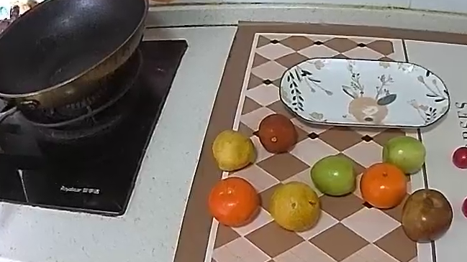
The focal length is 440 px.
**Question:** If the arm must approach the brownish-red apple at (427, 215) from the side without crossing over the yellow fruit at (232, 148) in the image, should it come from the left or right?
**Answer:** right

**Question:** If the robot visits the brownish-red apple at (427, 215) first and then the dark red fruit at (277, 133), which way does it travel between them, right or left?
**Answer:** left

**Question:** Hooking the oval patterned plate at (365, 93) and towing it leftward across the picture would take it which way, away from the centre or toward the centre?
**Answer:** toward the centre

